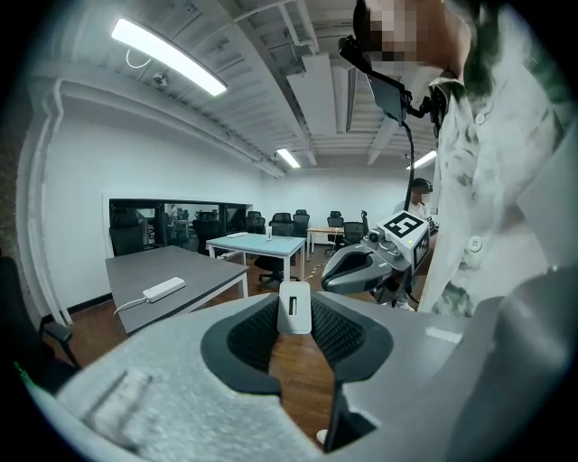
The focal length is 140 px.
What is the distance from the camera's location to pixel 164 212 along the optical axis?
177.7cm

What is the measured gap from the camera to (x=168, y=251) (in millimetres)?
1061

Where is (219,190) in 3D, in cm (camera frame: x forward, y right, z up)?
(269.8, -152.2, 82.6)

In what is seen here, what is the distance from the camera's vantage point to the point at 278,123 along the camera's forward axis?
2.14m

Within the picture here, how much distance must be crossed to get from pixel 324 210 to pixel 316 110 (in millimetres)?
2668

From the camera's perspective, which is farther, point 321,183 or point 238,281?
point 321,183

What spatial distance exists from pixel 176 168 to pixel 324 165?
3583 millimetres

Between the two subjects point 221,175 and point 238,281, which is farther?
point 221,175

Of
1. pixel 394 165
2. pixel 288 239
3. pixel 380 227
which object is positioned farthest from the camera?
pixel 394 165

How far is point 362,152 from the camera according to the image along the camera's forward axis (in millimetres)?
3135

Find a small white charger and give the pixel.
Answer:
(295, 308)

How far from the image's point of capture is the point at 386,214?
10.763 feet

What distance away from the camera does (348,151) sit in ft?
10.48

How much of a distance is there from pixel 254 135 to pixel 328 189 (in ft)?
7.83

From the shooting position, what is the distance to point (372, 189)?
335.8 centimetres

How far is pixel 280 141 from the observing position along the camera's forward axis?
9.230 feet

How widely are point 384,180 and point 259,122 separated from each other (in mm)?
3417

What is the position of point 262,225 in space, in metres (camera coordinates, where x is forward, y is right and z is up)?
(2.978, -0.621, 0.085)
